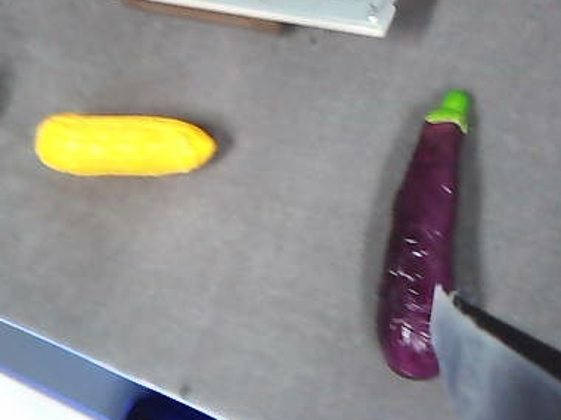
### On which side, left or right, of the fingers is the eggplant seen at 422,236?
right

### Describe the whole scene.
A yellow corn-like object and a long purple eggplant with a green stem lie apart on a grey surface. Part of a gripper shows at the lower right, by the bottom end of the eggplant. At the top edge there is part of a pale, flat object with something brown beside it, and the edge of the surface shows at the lower left.

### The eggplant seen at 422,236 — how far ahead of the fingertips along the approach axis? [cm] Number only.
20.5

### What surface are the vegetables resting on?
A grey tabletop

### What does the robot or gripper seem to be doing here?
It seems to be reaching toward a vegetable on a table, perhaps to pick it up.

